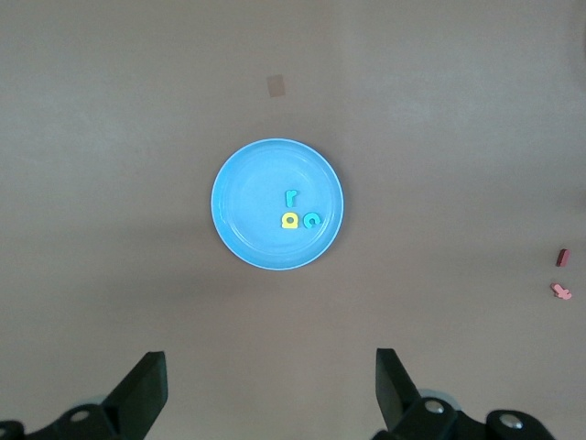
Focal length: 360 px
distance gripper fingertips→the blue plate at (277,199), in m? 0.393m
